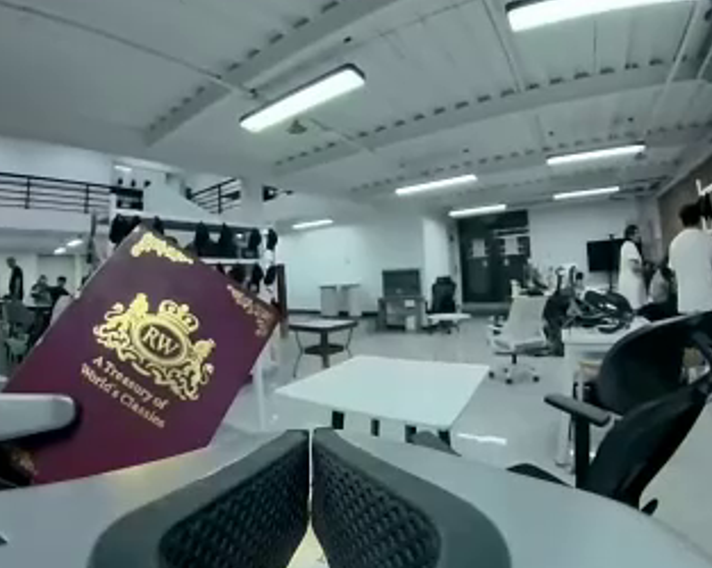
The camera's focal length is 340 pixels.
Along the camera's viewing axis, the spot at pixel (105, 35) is 1.569 metres out.
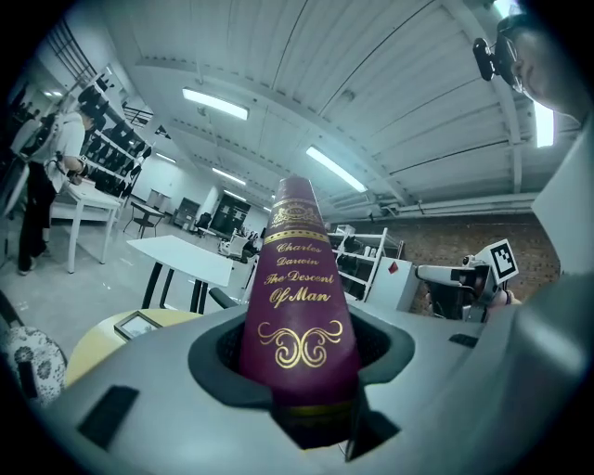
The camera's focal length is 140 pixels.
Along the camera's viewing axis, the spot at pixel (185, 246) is 1.085 metres out.
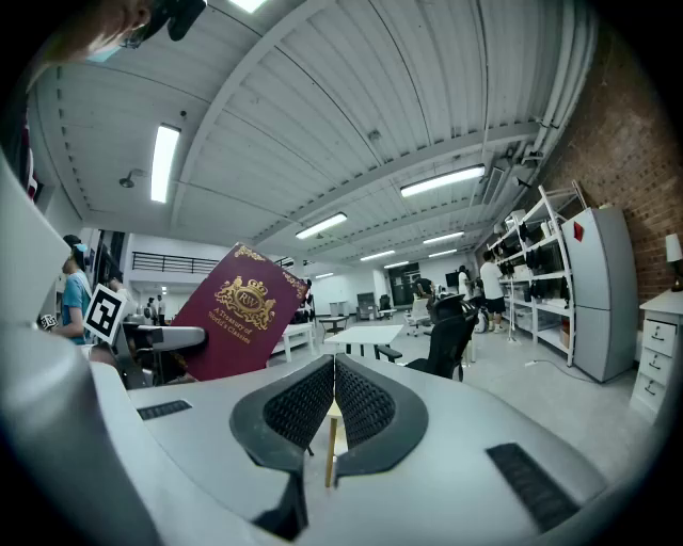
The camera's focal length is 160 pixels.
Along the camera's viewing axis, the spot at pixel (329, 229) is 4.079 metres out.
